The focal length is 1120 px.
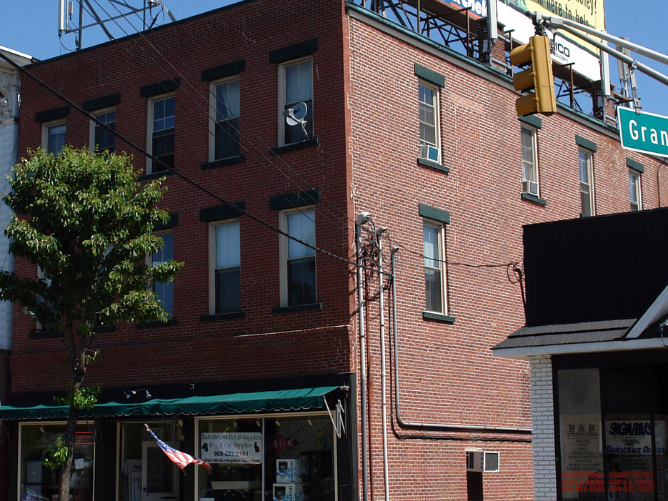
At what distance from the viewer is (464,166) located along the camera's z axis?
25.6 m

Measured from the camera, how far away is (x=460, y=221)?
2520cm

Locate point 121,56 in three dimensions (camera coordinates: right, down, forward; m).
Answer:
(-4.98, -4.56, 25.83)

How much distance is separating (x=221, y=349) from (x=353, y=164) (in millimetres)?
4721

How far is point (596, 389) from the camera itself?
18.6 metres

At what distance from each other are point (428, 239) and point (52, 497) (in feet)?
34.2

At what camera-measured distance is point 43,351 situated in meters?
26.2

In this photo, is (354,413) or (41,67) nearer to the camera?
(354,413)

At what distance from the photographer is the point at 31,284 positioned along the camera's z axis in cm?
2003

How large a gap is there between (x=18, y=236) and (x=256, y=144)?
6005 mm

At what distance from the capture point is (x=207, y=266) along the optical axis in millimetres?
23845

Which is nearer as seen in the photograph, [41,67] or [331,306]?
[331,306]

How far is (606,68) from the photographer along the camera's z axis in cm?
1570

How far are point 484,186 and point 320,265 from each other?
19.3 feet

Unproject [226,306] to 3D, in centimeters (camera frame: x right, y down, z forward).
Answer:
(-228, 118, 2362)

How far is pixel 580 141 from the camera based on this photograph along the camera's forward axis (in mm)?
30367

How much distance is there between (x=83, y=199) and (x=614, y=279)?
30.1ft

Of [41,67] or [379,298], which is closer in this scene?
[379,298]

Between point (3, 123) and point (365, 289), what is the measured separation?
11394 millimetres

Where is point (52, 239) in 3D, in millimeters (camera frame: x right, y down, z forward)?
(-4974, -201, 19451)

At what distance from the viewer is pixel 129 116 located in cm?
2545
